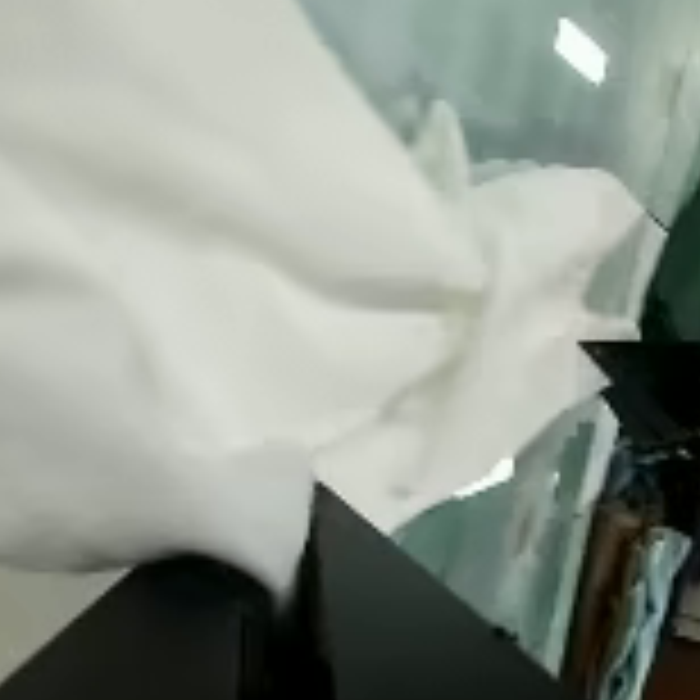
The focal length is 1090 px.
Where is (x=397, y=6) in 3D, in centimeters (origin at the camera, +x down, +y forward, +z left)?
(-11.6, 36.9, -1.6)

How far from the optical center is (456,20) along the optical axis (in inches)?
16.45

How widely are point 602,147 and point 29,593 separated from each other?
1.653 ft

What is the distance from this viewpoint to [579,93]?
0.596 m

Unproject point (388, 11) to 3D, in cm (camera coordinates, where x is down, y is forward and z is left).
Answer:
(-11.2, 36.3, -1.3)

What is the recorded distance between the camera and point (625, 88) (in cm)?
68.5

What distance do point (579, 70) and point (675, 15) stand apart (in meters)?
0.221

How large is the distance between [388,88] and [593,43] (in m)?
0.259

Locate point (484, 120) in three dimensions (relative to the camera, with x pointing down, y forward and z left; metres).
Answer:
(-0.099, 0.474, -0.058)

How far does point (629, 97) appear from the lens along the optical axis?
700 millimetres

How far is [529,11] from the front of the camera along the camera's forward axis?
1.609 feet

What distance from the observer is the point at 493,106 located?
47.8 centimetres

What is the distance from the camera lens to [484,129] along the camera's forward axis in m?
0.476

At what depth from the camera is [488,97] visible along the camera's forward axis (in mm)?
471

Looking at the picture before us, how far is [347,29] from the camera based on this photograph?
340 mm
